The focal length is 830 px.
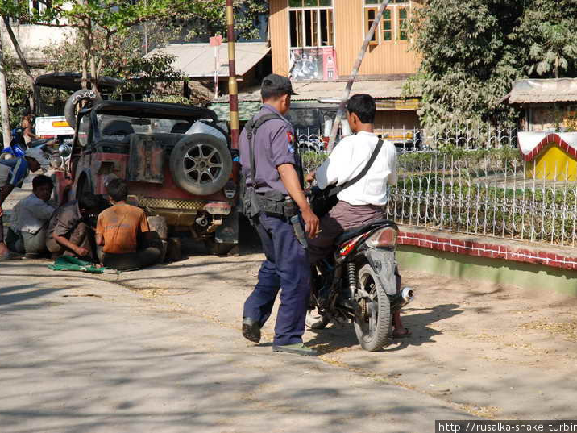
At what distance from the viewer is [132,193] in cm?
977

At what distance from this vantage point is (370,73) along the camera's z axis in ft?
100

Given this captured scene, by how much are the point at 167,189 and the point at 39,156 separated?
729cm

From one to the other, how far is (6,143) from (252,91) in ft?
33.0

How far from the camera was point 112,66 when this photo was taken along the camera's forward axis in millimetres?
27737

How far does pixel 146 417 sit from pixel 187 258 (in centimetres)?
654

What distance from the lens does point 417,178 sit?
9.09 m

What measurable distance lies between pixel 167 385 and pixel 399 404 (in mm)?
1242

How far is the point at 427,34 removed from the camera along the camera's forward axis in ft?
82.6

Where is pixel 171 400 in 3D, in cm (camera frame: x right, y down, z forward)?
(-59, 93, 418)

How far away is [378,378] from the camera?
4.98m

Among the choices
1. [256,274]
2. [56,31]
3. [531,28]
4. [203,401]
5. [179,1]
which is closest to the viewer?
[203,401]

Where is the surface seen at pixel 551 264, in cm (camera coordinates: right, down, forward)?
(226, 41, 713)

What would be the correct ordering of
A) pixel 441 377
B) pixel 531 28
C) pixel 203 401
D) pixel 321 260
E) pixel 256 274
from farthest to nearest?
pixel 531 28 > pixel 256 274 > pixel 321 260 > pixel 441 377 > pixel 203 401

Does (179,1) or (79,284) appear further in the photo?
(179,1)

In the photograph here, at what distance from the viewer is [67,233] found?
9.31 metres

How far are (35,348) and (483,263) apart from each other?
445cm

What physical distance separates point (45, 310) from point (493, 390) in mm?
3678

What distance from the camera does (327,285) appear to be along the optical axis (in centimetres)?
596

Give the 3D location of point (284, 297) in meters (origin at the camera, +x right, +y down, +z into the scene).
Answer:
(-0.02, 0.53, 5.43)

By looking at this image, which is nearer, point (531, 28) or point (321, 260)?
point (321, 260)

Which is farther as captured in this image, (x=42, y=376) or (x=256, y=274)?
(x=256, y=274)

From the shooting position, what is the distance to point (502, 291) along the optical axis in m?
7.71
